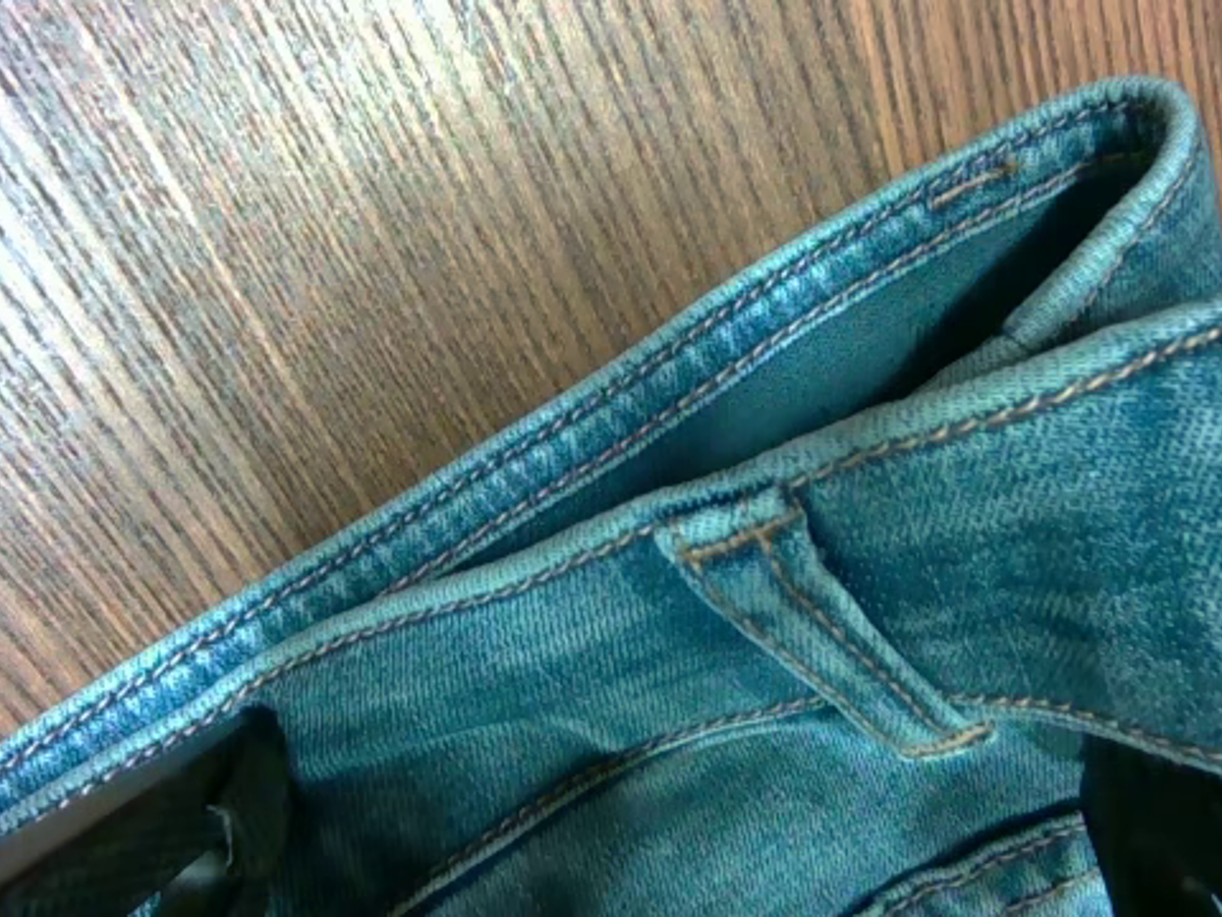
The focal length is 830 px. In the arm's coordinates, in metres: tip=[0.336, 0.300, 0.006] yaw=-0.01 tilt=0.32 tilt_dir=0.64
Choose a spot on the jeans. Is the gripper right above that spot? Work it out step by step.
Jeans: pixel (635, 678)
Going straight down, the gripper lands at: (667, 710)
Error right in the image ~ -0.004 m
Error up in the image ~ 0.005 m
Image right, in the arm's axes = (cos(yaw), sin(yaw)) = (cos(-0.01), sin(-0.01)) = (1.000, -0.010)
Image up, in the arm's axes = (-sin(yaw), cos(yaw)) = (0.010, 1.000)
Move = error right * image right + error up * image up = -0.004 * (1.000, -0.010) + 0.005 * (0.010, 1.000) = (-0.004, 0.005) m
Goal = tip + move = (0.336, 0.300) + (-0.004, 0.005) = (0.332, 0.305) m
Distance to move = sqrt((-0.004)**2 + 0.005**2) = 0.006 m
Lined up (within 0.02 m)? 0.006 < 0.02, so yes
